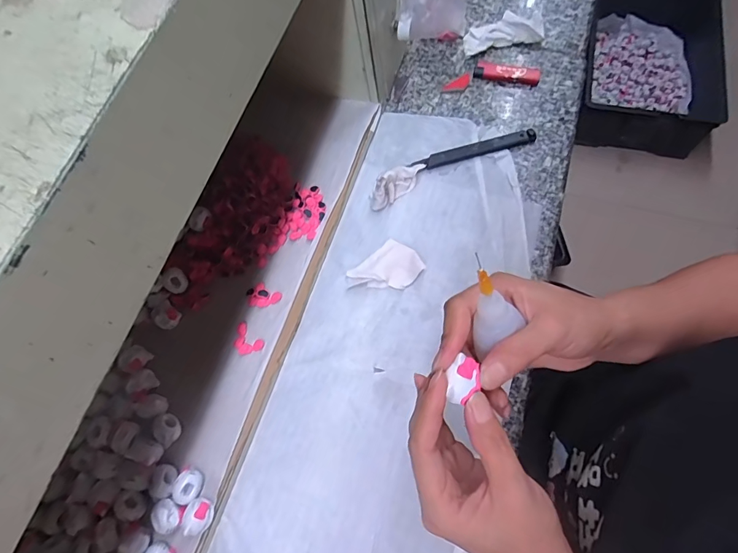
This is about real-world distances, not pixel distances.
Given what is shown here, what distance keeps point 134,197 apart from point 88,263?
33mm

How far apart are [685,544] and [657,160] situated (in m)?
1.592

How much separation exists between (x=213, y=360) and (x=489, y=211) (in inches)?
12.33

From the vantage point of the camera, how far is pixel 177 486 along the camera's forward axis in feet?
1.161

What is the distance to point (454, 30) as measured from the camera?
52.7cm

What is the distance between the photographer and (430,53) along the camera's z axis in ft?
1.739

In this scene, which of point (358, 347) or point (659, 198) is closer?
point (358, 347)

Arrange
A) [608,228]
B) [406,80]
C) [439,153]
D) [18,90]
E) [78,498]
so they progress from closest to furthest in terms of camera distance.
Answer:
[18,90]
[78,498]
[439,153]
[406,80]
[608,228]

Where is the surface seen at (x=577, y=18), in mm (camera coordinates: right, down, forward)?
(279, -344, 544)

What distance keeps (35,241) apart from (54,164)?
0.092 ft

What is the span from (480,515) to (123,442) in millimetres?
310

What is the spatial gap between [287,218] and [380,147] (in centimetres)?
14.2

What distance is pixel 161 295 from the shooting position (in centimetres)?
42.0

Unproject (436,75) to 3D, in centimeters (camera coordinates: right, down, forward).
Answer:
(8.5, -25.1, 51.5)

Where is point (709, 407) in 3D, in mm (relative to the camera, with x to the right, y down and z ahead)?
(193, 74, 232)

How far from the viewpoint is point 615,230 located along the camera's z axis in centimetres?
137.0

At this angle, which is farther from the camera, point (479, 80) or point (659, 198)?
point (659, 198)

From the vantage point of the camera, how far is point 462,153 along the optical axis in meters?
0.462

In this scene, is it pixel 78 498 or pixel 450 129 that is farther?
pixel 450 129

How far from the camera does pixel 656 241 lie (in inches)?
53.97

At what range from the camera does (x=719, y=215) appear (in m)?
1.388

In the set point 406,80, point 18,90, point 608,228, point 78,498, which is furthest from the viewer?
point 608,228

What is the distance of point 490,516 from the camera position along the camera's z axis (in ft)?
0.693
